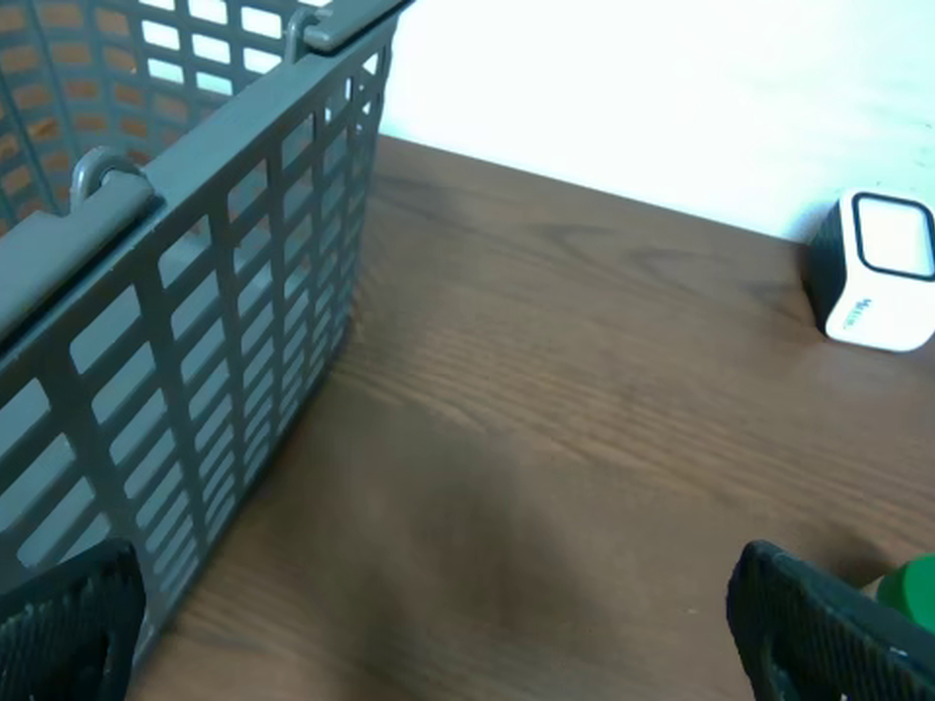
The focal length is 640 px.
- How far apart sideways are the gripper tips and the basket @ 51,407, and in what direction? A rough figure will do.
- left 9 cm
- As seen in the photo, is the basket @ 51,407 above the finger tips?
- yes
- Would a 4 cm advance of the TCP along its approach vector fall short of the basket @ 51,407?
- yes
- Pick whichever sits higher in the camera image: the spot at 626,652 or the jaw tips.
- the jaw tips
